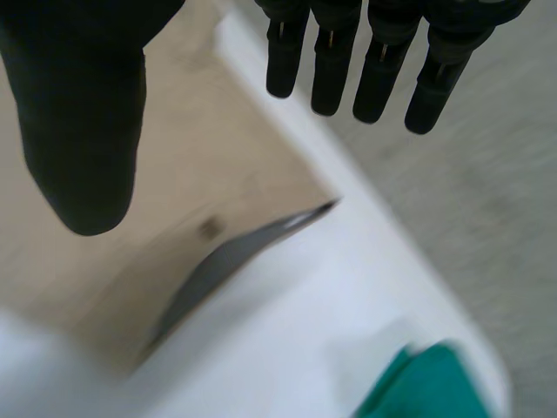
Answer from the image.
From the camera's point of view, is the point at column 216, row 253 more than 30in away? no
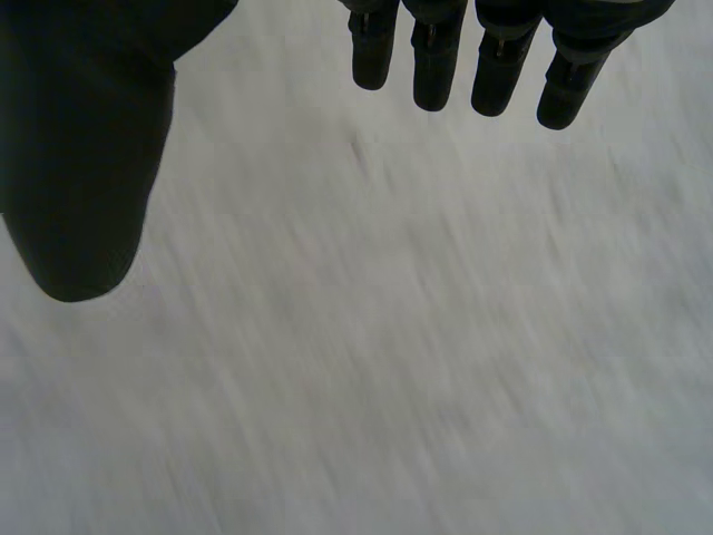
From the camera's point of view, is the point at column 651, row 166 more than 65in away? no
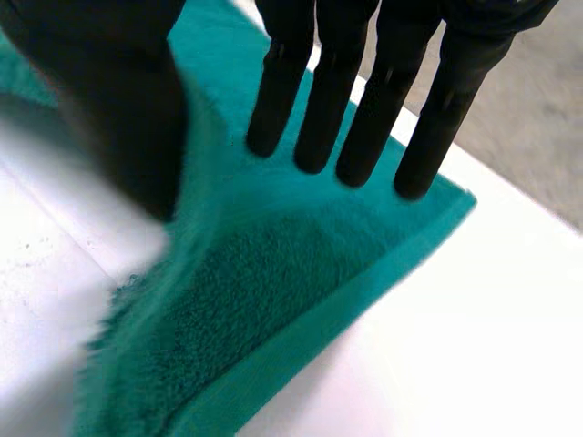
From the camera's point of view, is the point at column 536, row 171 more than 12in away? yes
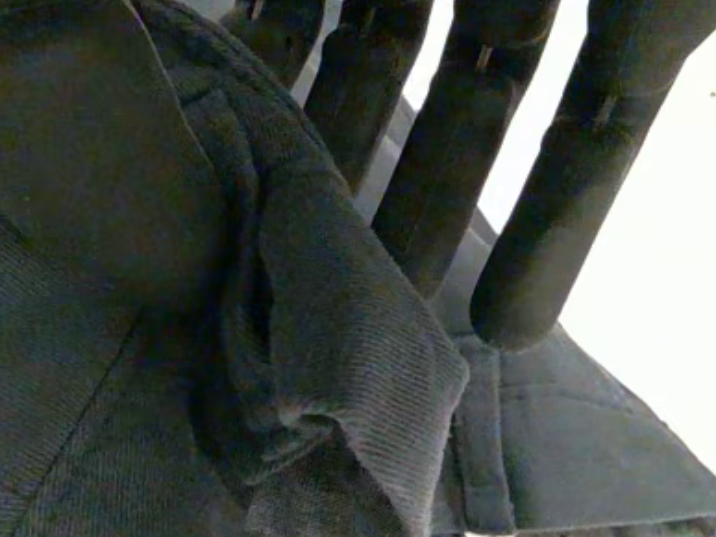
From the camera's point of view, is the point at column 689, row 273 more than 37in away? no
